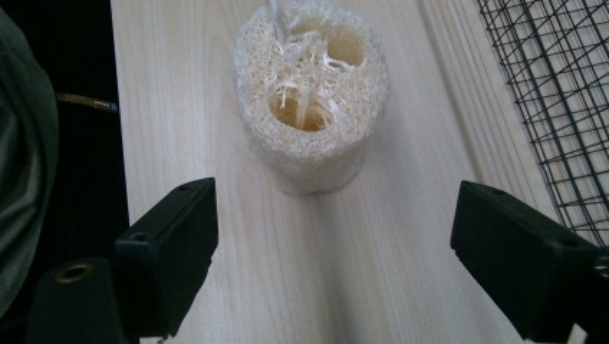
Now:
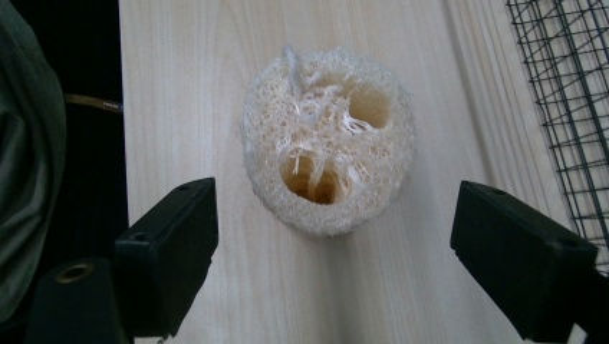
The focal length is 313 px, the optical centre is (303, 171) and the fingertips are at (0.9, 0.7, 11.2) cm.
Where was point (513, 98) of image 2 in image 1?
[480, 61]
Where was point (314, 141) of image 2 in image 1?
[297, 77]
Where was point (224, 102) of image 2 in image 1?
[214, 78]
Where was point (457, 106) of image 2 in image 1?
[430, 72]
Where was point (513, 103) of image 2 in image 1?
[480, 66]
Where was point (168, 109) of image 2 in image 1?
[161, 88]
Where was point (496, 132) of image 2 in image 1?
[466, 93]
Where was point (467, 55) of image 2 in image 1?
[436, 26]
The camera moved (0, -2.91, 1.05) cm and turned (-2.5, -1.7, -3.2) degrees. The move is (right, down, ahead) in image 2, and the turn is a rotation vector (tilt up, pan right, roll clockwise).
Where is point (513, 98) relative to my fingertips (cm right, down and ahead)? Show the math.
In image 1: (480, 61)
Lens distortion: small
Corrected for the turn = (480, 61) rotated by (2.5, 1.7, 3.2) degrees = (502, 54)
Shift in y = 54 - 98 = -44 px
Pixels from centre = 54 - 171 = -117 px
Depth = (focal length * move down - pixels from centre * move ahead) / shift = (313 * (-2.91) - (-117) * 1.05) / (-44) = (-910.83 - (-122.85)) / (-44) = -787.98 / (-44) = 17.9 cm
Right of the camera ≈ 12.1 cm
Down from the camera ≈ -4.3 cm
Offset = (right, down, depth) - fingertips = (12.1, -4.3, 17.9) - (0.9, 0.7, 11.2) = (11.2, -5.0, 6.7) cm
Would the fingertips close on that exact spot? no
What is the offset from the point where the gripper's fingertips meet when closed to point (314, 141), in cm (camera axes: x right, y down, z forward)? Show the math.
In image 1: (297, 77)
Lens distortion: small
Corrected for the turn = (297, 77) rotated by (2.5, 1.7, 3.2) degrees = (312, 62)
Shift in y = 62 - 141 = -79 px
Pixels from centre = 62 - 171 = -109 px
Depth = (focal length * move down - pixels from centre * move ahead) / shift = (313 * (-2.91) - (-109) * 1.05) / (-79) = (-910.83 - (-114.45)) / (-79) = -796.38 / (-79) = 10.1 cm
Right of the camera = (x - centre x) * depth / focal length = (314 - 303) * 10.1 / 313 = 0.4 cm
Down from the camera = (y - centre y) * depth / focal length = (141 - 171) * 10.1 / 313 = -1.0 cm
Offset = (right, down, depth) - fingertips = (0.4, -1.0, 10.1) - (0.9, 0.7, 11.2) = (-0.5, -1.7, -1.1) cm
Would the fingertips close on that exact spot? no
